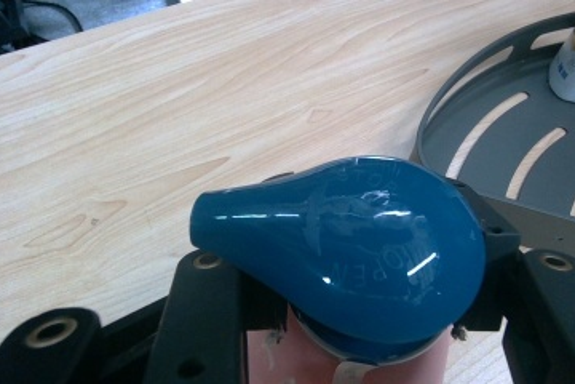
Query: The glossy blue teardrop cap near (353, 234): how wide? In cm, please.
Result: About 5.2 cm across.
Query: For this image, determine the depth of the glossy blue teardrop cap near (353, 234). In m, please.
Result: Close to 0.070 m.
